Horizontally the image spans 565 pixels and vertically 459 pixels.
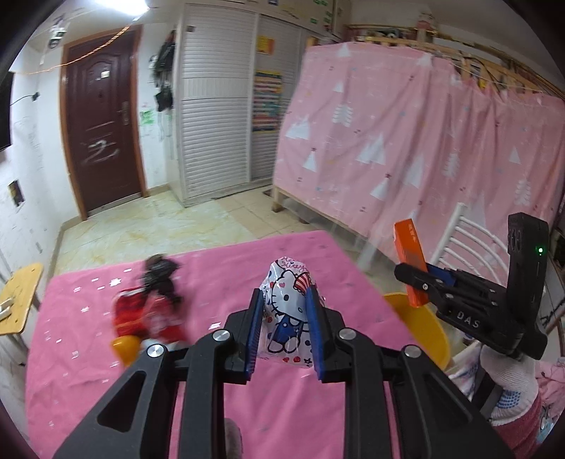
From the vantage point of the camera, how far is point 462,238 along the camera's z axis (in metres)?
0.466

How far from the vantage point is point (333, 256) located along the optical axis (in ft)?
1.205

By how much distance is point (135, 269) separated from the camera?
11.46 inches

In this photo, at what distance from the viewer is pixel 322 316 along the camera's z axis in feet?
0.292

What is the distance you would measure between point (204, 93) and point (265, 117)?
2.499ft

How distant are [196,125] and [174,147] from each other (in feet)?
0.887

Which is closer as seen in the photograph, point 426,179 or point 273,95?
point 426,179

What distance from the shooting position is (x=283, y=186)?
1737 millimetres

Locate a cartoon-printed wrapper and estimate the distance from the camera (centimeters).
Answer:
(288, 311), 10.9 centimeters

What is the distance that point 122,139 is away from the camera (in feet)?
5.320

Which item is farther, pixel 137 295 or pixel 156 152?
pixel 156 152

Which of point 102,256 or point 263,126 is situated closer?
point 102,256

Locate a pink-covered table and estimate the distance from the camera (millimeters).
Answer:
(219, 254), 347 millimeters

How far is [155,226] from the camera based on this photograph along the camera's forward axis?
167.4 centimetres

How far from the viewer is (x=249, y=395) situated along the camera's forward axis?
0.580 ft

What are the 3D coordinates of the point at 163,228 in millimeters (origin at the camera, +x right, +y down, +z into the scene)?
(-1030, -104, 1649)

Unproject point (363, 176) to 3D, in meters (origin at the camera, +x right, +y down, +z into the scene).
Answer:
(0.497, -0.401, 1.253)

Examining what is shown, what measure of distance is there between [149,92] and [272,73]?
1291 millimetres

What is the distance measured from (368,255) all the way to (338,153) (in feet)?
2.299
